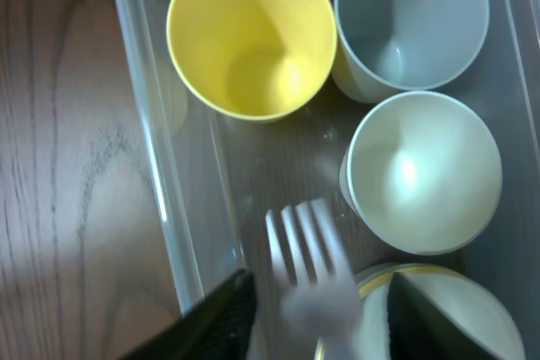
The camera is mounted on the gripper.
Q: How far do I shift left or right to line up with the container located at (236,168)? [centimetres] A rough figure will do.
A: Around 6 cm to the left.
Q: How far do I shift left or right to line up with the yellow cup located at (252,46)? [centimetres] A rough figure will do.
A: Around 4 cm to the left.
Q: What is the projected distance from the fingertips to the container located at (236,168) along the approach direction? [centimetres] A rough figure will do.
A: 14 cm ahead.
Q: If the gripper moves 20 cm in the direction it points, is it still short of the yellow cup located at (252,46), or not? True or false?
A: False
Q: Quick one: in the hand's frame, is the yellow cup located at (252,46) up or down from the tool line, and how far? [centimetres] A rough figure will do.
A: Go 6 cm up.
